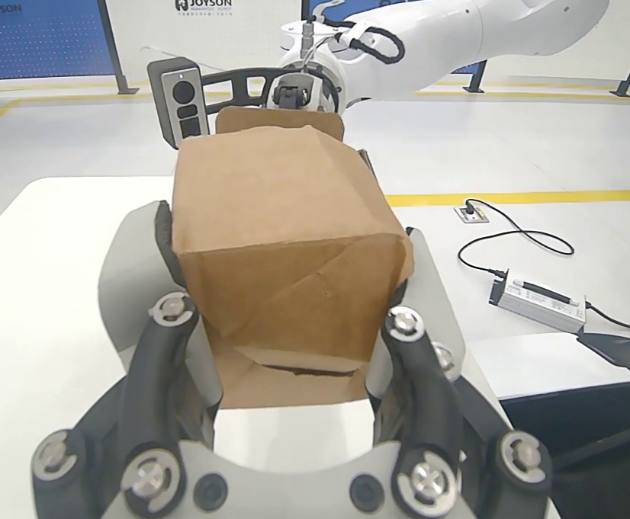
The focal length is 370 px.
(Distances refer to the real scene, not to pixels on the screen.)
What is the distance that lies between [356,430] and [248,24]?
2927mm

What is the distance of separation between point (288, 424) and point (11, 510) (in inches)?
8.47

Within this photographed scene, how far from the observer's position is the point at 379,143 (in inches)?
87.57

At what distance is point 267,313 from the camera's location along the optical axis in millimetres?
104

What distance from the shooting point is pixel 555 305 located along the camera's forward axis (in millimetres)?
1188

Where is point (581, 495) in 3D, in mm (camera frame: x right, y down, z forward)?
(418, 370, 581)

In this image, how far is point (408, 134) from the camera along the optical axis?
232.7 cm

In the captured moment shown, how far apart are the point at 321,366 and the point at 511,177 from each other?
2.16 m

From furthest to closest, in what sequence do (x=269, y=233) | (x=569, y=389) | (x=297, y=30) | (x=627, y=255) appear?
1. (x=627, y=255)
2. (x=569, y=389)
3. (x=297, y=30)
4. (x=269, y=233)

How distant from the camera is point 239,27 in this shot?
8.274 feet

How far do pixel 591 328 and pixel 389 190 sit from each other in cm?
99.4

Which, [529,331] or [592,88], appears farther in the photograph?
[592,88]

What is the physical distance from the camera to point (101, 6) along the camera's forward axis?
2283 millimetres

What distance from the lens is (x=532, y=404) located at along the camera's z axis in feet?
2.06

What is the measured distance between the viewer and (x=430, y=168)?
199.9 centimetres

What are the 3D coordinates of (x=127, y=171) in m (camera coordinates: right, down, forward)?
(-0.971, -0.457, 1.807)

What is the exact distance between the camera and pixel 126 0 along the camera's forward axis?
228.7cm

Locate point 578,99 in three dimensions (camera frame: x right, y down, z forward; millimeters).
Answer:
(2176, -1314, 2946)

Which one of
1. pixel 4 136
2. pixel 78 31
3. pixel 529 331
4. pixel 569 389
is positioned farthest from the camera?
pixel 78 31

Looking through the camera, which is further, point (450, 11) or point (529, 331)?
point (529, 331)

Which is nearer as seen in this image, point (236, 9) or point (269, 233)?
point (269, 233)

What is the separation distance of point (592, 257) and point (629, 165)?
1069 mm

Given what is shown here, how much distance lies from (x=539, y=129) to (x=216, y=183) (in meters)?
2.92
